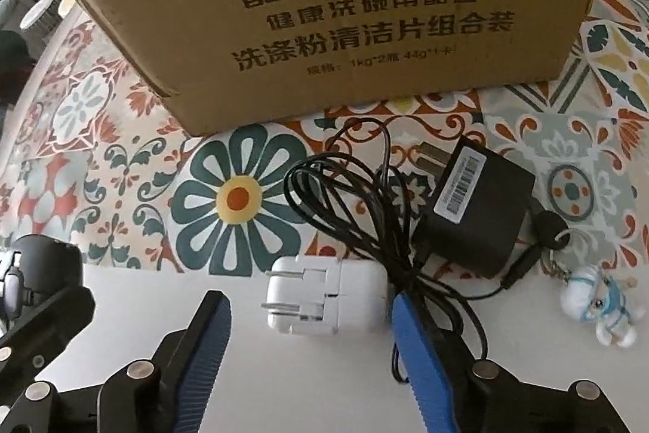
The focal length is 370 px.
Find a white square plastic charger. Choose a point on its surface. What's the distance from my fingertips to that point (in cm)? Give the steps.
Where the fingertips would meet: at (313, 306), depth ≈ 12.9 cm
White square plastic charger: at (326, 296), depth ≈ 12.8 cm
Ahead = object depth - fingertip depth = 12.8 - 12.9 = -0.1 cm
Right of the fingertips ≈ 0.5 cm
Down from the fingertips ≈ -0.4 cm
Distance = √(ahead² + right² + down²) = √((-0.1)² + 0.5² + (-0.4)²) = 0.6 cm
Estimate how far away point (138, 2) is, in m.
0.120
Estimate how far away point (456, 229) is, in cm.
13.7
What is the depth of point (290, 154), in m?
0.205
